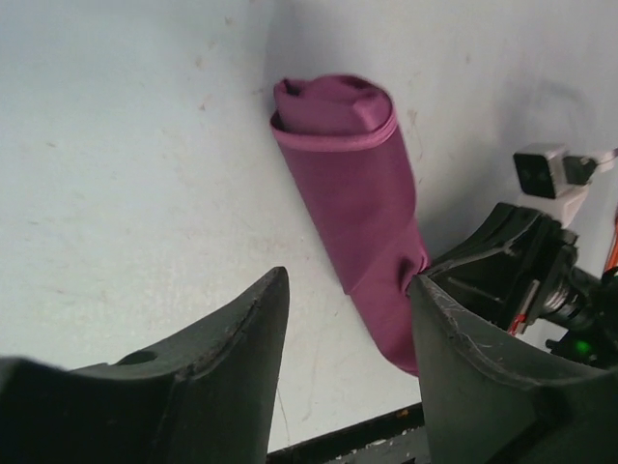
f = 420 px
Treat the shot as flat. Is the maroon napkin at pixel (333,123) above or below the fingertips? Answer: Above.
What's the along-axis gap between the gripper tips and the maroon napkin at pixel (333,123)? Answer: 3 in.
